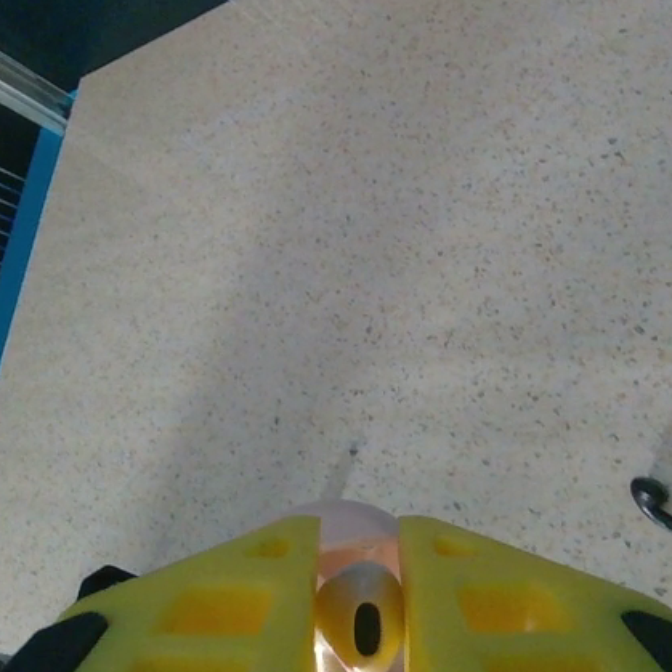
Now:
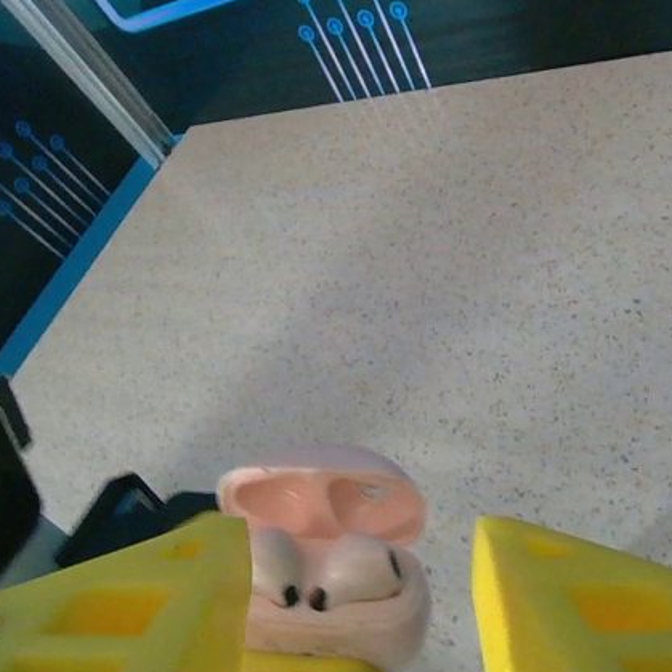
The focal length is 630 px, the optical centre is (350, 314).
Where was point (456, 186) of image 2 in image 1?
[378, 62]
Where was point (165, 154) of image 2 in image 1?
[66, 117]
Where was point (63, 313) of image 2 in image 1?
[15, 323]
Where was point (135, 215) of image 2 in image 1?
[54, 195]
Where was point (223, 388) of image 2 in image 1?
[195, 361]
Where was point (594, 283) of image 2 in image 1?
[559, 132]
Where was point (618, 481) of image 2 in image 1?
[638, 357]
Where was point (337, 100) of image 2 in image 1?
out of view
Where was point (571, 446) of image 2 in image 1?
[577, 330]
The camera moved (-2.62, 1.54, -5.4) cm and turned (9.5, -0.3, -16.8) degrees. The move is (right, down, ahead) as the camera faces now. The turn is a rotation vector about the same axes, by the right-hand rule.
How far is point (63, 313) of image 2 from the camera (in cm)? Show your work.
Same point in image 1: (15, 323)
Lens distortion: small
With the camera's turn undone = (15, 323) rotated by (-9.5, 0.3, 16.8) degrees = (15, 329)
Parallax in x = 15 − 63 = -48 px
Pixels from centre = 15 − 350 = -335 px
Depth = (focal length × move right − pixels from centre × move ahead) / parallax = (630 × (-2.62) − (-335) × (-5.4)) / (-48) = (-1650.6 − 1809) / (-48) = -3459.6 / (-48) = 72.1 cm
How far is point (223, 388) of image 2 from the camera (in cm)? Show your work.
Same point in image 1: (195, 361)
Lens distortion: small
With the camera's turn undone = (195, 361) rotated by (-9.5, 0.3, 16.8) degrees = (173, 419)
Parallax in x = 173 − 223 = -50 px
Pixels from centre = 173 − 350 = -177 px
Depth = (focal length × move right − pixels from centre × move ahead) / parallax = (630 × (-2.62) − (-177) × (-5.4)) / (-50) = (-1650.6 − 955.8) / (-50) = -2606.4 / (-50) = 52.1 cm
